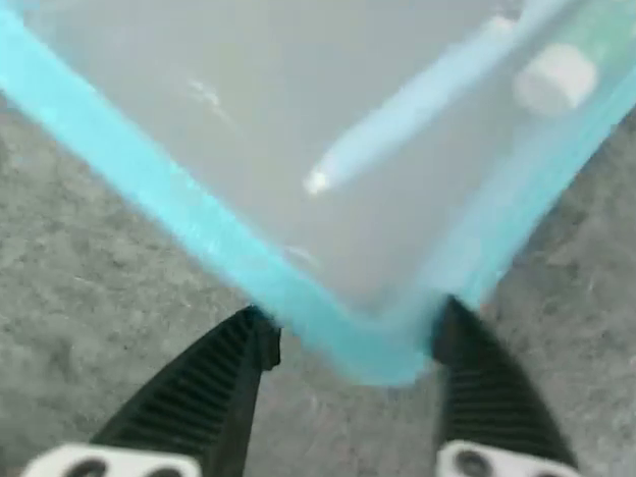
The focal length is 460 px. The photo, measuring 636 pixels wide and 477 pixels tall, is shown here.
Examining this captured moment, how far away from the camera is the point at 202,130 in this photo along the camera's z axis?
0.16m

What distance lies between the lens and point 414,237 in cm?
16.9

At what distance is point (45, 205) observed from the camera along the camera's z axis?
16.6cm

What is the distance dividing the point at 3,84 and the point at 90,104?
2.7 centimetres

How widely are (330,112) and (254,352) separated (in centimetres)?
9.1

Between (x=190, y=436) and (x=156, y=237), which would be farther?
(x=156, y=237)

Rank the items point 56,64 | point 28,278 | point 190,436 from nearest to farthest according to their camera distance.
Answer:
1. point 190,436
2. point 56,64
3. point 28,278

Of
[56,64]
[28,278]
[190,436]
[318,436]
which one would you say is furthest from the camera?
[318,436]

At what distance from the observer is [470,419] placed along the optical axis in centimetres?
8.5

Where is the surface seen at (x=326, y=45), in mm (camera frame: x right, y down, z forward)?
(3, -66, 157)

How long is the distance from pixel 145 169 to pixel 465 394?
0.13 m

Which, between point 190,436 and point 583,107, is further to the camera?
point 583,107

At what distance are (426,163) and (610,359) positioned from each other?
124mm

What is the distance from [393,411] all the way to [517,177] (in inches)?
4.37

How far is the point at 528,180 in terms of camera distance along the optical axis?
175 millimetres

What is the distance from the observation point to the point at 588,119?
0.17 meters

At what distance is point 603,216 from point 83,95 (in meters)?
0.20

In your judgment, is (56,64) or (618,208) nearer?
(56,64)

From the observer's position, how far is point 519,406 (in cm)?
8.7

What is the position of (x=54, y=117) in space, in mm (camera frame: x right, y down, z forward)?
(-88, -41, 157)

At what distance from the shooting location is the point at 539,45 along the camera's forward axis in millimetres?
162

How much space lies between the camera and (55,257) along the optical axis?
0.17 m

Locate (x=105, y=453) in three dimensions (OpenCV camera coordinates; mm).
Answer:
(-33, 34, 73)
